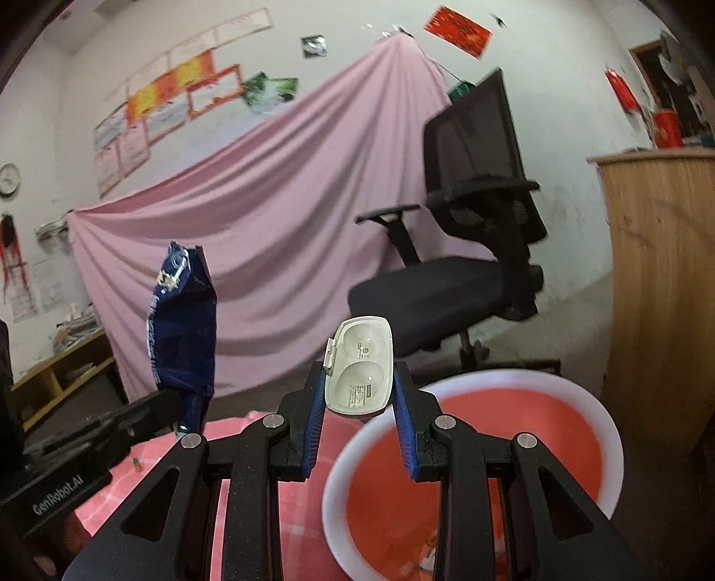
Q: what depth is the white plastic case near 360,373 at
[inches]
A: Approximately 4.4 inches
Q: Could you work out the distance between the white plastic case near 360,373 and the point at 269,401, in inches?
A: Approximately 48.6 inches
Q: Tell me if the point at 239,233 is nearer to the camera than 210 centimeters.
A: Yes
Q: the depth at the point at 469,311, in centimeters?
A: Approximately 45.5 centimeters
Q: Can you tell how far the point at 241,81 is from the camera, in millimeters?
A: Approximately 851 millimeters
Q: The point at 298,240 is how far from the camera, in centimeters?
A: Approximately 98.2 centimeters
